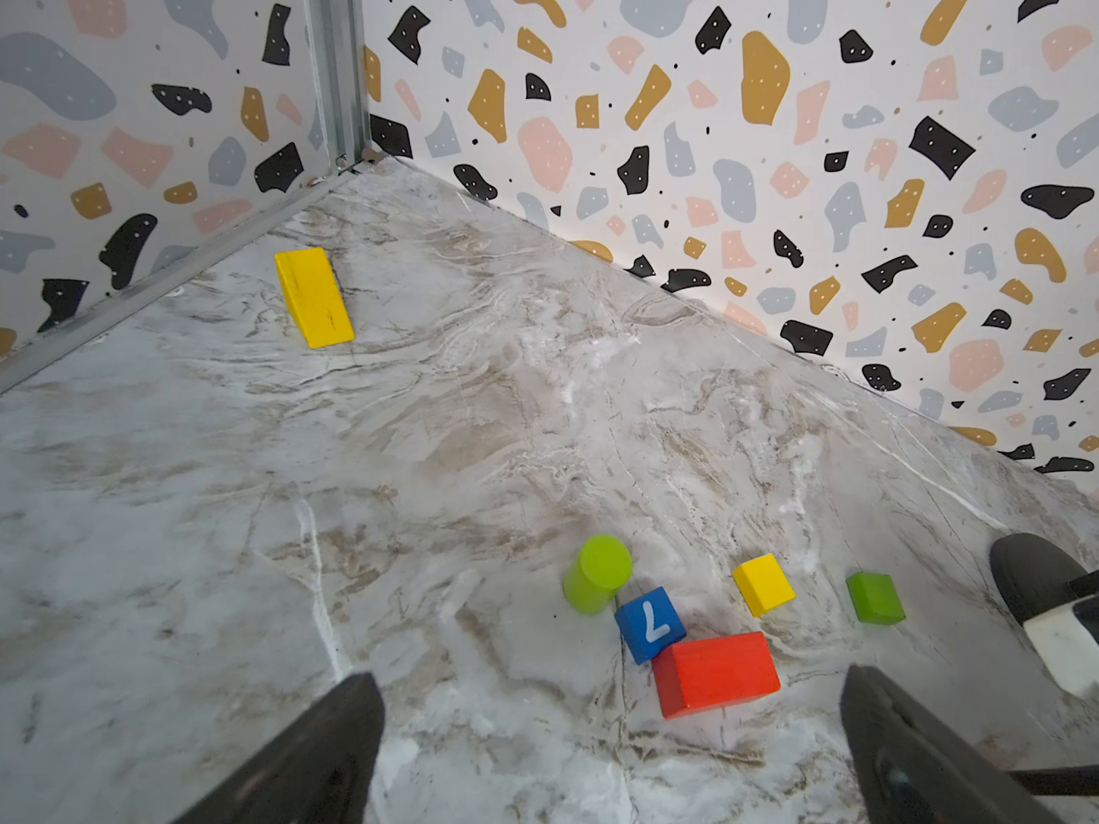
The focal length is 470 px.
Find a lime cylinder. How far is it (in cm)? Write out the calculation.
Location: (603, 568)
Opposite edges: (572, 606), (621, 542)
Span in the image = √((621 − 572)² + (606 − 542)²) = 81 px
Physical span ≈ 4.4 cm
Distance = focal length × physical span ÷ span in the image = 470 × 4.4 ÷ 81 = 25.5 cm
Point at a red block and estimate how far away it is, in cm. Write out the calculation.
Location: (708, 672)
Opposite edges: (656, 684), (772, 659)
Span in the image = √((772 − 656)² + (684 − 659)²) = 119 px
Physical span ≈ 6.6 cm
Distance = focal length × physical span ÷ span in the image = 470 × 6.6 ÷ 119 = 26.1 cm
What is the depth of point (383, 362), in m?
0.328
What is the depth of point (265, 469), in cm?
26.1
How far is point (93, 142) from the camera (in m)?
0.301
